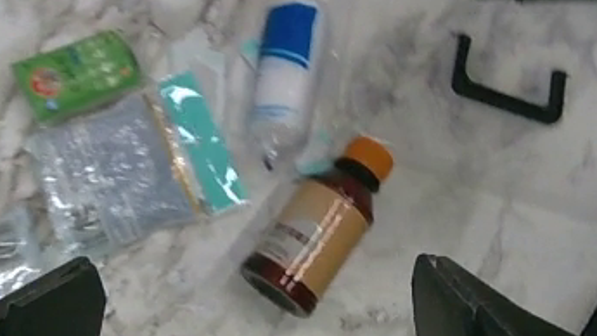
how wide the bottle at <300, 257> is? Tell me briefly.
It measures about 0.041 m.

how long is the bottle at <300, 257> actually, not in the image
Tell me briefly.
It's about 0.102 m long.

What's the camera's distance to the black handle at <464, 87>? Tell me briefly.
Depth: 0.405 m.

